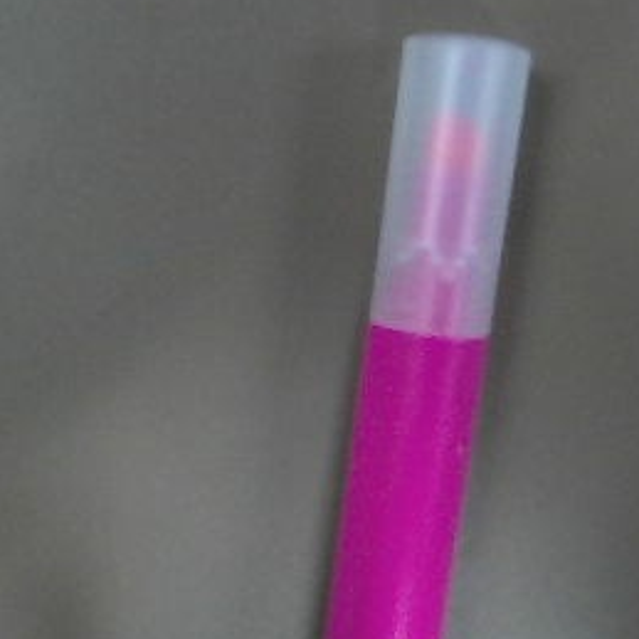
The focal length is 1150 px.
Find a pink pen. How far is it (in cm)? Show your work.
Position in the image: (465, 85)
Endpoints: (344, 505), (458, 521)
Size in pixels = √((458 − 344)² + (521 − 505)²) = 115 px
Actual size ≈ 1.5 cm
Depth = focal length × actual size ÷ size in pixels = 1150 × 1.5 ÷ 115 = 15.0 cm
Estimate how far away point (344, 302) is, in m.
0.15
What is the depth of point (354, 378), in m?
0.15
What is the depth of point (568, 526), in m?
0.16
